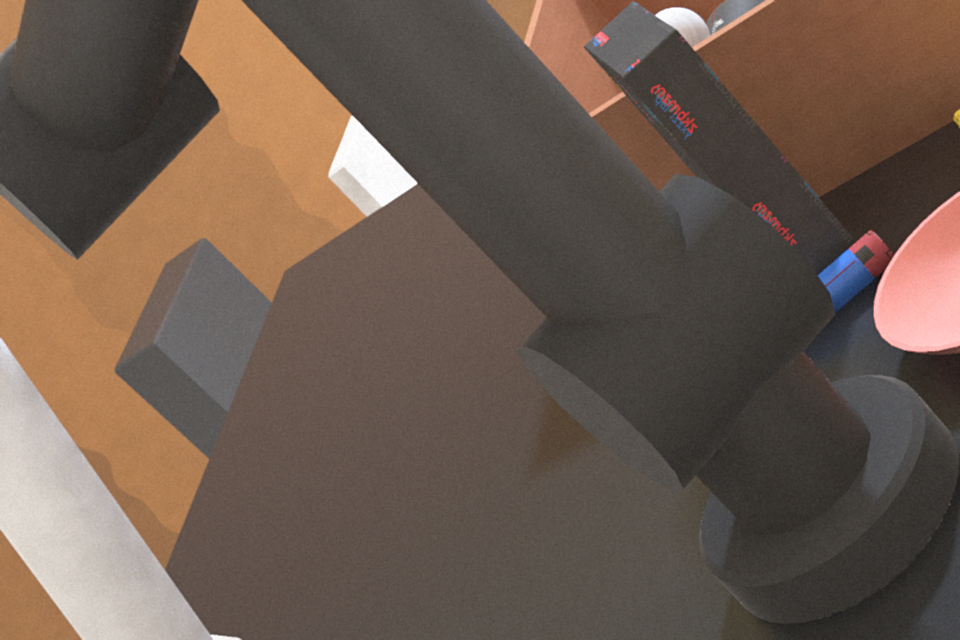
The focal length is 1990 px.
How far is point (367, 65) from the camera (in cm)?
78.1
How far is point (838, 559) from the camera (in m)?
0.860
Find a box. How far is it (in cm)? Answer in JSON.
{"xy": [714, 130], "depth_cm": 103.9}
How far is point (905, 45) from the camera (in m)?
1.100
